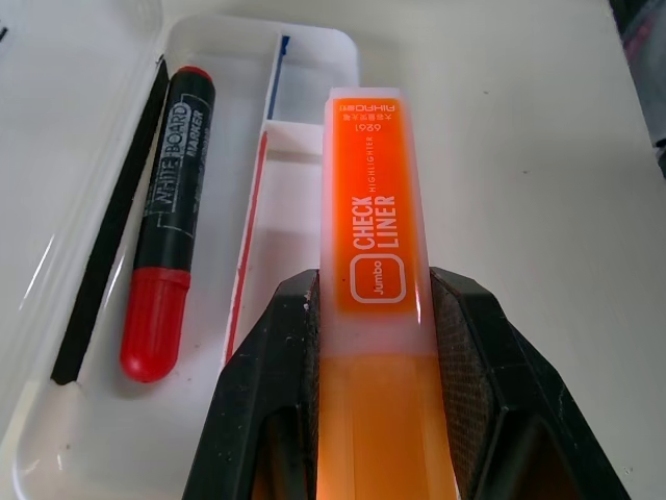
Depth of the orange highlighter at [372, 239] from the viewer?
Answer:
10.0 centimeters
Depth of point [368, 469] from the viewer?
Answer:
8.0 centimeters
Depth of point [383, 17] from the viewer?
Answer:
23.1 centimeters
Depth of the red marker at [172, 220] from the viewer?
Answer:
13.8 centimeters
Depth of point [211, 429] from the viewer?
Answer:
6.0 centimeters
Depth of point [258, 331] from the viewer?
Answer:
7.5 centimeters
